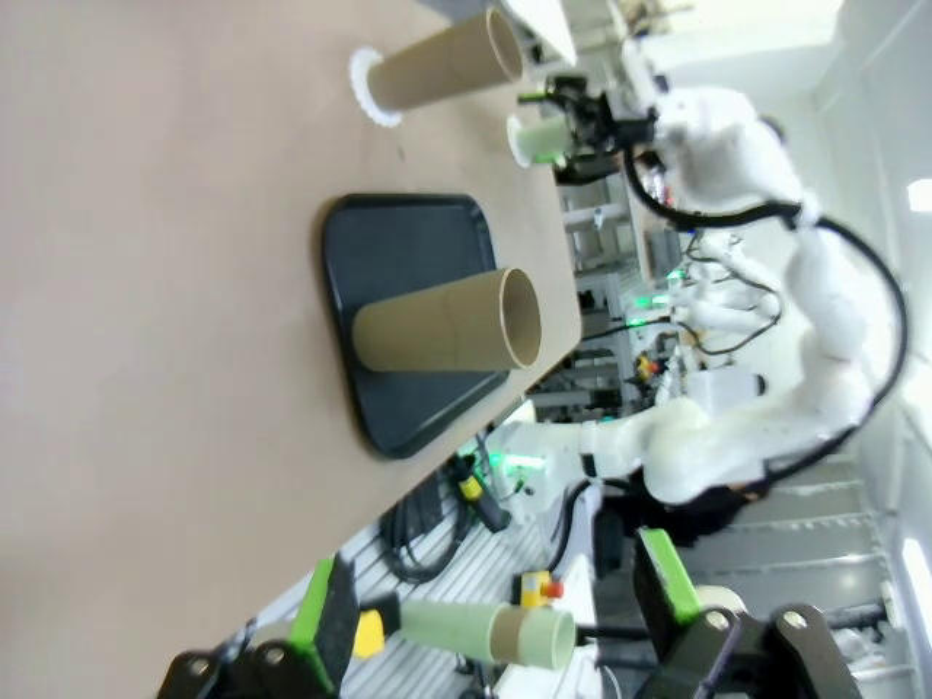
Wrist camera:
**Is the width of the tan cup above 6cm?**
Yes.

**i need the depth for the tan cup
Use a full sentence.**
The tan cup is at a depth of 42.2cm.

